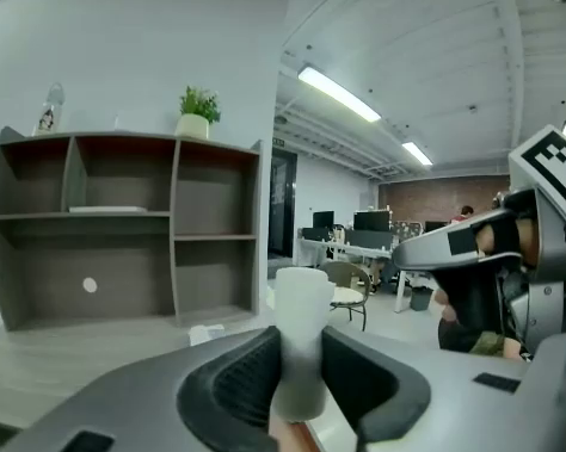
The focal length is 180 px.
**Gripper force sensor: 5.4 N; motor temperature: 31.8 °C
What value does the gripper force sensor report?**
5.4 N

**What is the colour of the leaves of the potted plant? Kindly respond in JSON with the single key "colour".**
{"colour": "green"}

**How much distance lies between the small white cylinder at [300, 344] and pixel [328, 148], point to point?**
roughly 416 cm

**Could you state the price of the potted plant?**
The photo cannot tell that.

**what is distance of the small white cylinder at [300, 344] to the camera**
roughly 9 cm

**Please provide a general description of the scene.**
The photograph shows an indoor office space viewed from behind a gripper whose dark jaws hold a pale, cylindrical object. On the left, a shelving unit stands against a plain wall, with a potted plant and a bottle on top of it. In the background, there are desks with monitors beneath bright ceiling lights, and a second device with a black-and-white marker is visible on the right.

**How far away from the viewer does pixel [447, 217] sit?**
roughly 330 cm

**how much further is pixel [417, 143] than pixel [422, 104] from the cam**
roughly 103 cm

